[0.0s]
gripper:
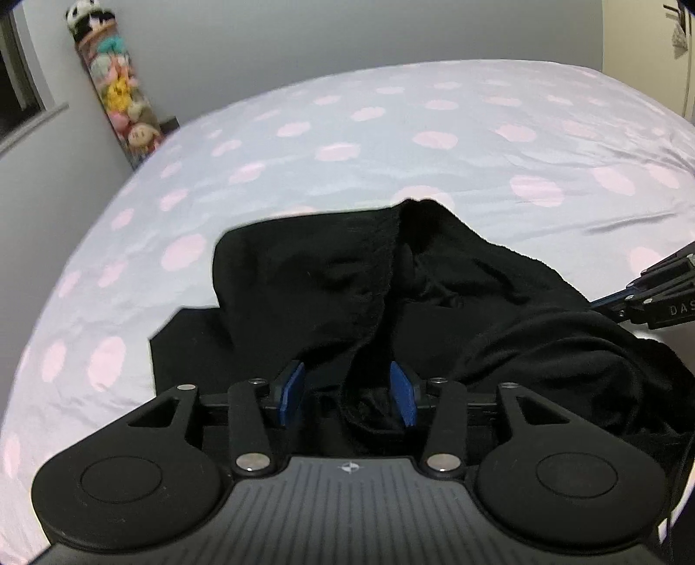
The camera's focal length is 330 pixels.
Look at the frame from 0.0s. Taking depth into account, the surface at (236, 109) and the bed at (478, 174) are 83.2 cm apart.
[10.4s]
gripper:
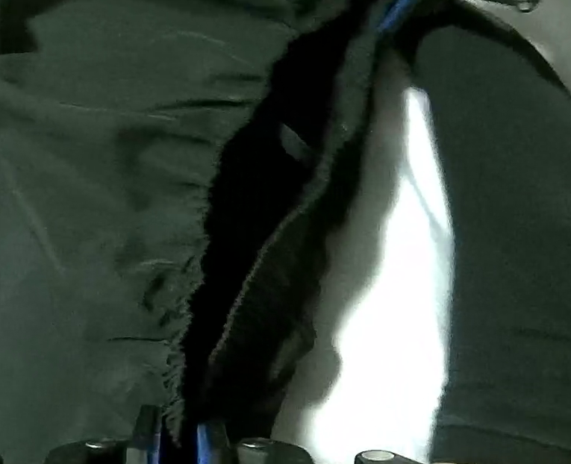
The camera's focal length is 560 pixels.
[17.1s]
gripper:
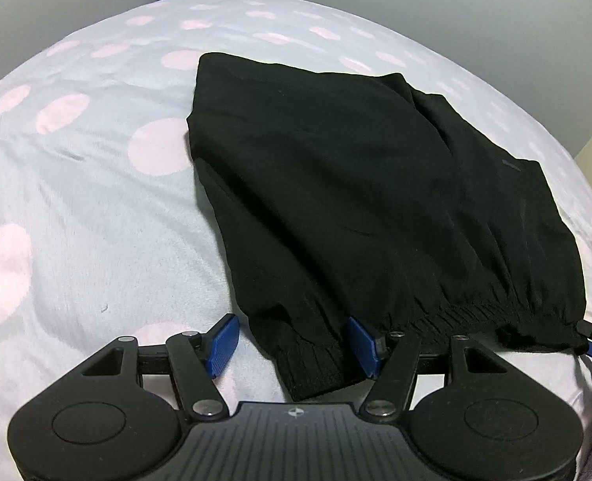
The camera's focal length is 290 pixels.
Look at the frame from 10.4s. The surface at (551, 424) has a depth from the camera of 13.4 cm.
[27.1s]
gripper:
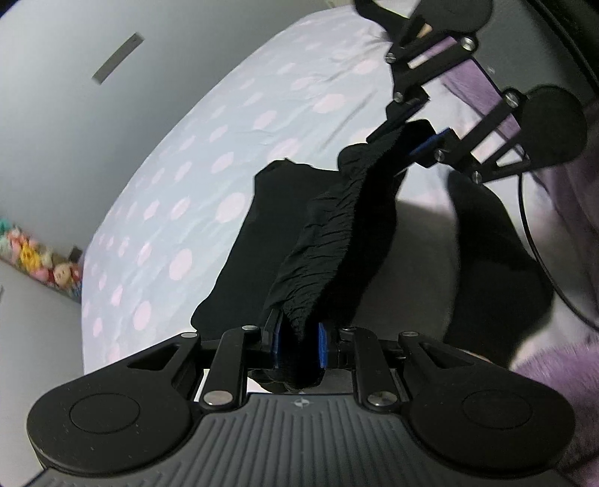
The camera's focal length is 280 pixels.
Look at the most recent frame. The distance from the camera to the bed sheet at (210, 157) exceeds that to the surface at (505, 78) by 55.2 cm.
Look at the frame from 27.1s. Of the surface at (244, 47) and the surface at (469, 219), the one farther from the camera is the surface at (244, 47).
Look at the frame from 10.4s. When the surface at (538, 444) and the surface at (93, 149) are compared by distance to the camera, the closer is the surface at (538, 444).
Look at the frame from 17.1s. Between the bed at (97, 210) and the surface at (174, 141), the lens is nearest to the bed at (97, 210).
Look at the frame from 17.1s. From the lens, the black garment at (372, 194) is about 19.3 cm away.
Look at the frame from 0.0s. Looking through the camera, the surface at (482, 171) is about 35.7 cm away.
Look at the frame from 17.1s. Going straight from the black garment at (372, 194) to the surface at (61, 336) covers 21.1 cm.
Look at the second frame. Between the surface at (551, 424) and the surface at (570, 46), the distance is 16.7 cm.
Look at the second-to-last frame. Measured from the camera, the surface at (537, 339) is 16.9 cm away.
